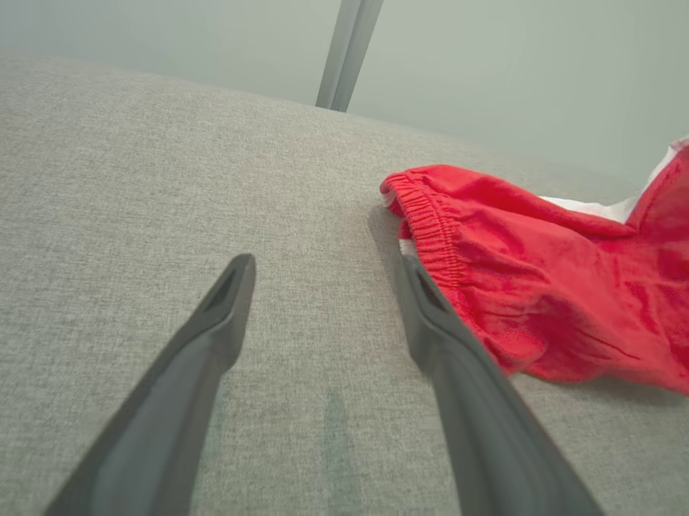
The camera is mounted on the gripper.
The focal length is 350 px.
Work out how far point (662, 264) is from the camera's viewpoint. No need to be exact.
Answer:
Roughly 23 centimeters from the viewpoint.
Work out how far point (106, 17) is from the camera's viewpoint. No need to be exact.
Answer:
Roughly 45 centimeters from the viewpoint.
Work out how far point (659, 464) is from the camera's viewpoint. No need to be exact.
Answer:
Roughly 18 centimeters from the viewpoint.
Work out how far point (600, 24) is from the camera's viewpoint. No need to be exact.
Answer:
Roughly 65 centimeters from the viewpoint.
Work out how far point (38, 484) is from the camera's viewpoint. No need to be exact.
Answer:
Roughly 9 centimeters from the viewpoint.
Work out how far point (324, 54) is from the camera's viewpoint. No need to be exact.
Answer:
Roughly 57 centimeters from the viewpoint.
